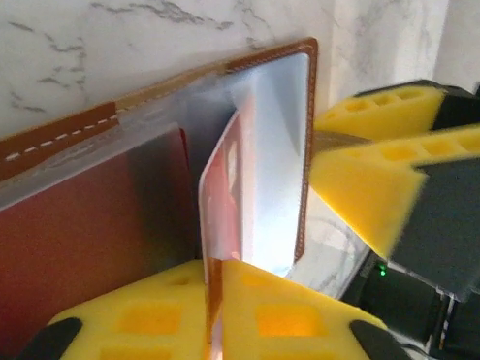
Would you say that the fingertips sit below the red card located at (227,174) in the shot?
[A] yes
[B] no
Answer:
A
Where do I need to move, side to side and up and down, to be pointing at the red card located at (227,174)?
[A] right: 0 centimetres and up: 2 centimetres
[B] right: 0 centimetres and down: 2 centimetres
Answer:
A
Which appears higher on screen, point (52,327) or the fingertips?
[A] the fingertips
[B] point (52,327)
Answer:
A
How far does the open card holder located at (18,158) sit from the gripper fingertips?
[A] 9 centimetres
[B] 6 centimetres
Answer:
B
